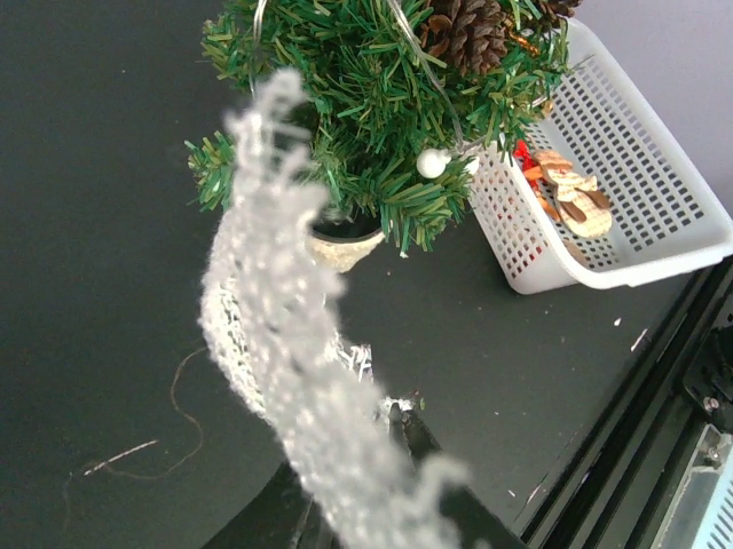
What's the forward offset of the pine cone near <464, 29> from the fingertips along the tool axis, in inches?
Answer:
5.1 in.
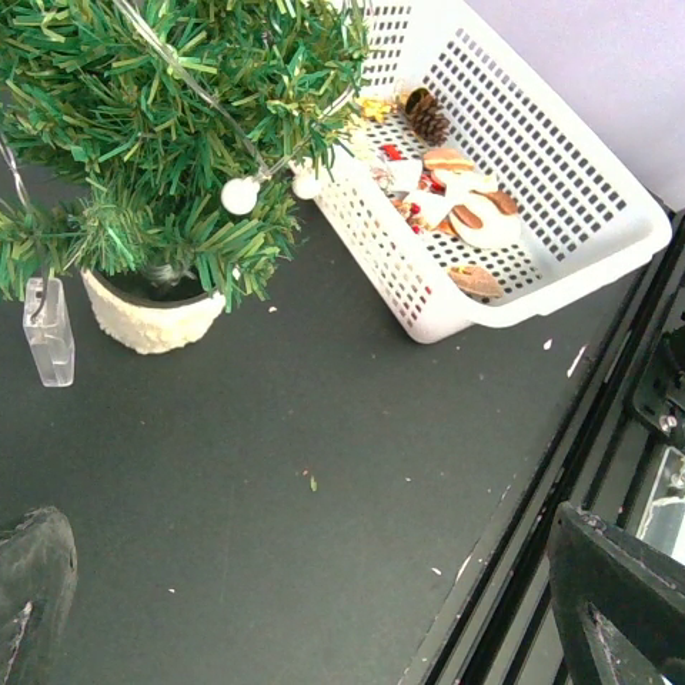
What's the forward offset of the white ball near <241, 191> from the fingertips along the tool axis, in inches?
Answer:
6.8 in.
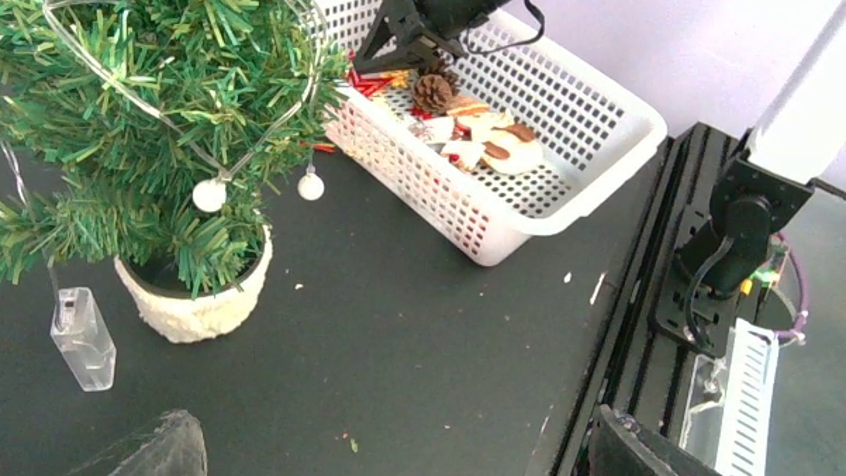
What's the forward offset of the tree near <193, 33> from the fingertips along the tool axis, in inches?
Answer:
7.0 in.
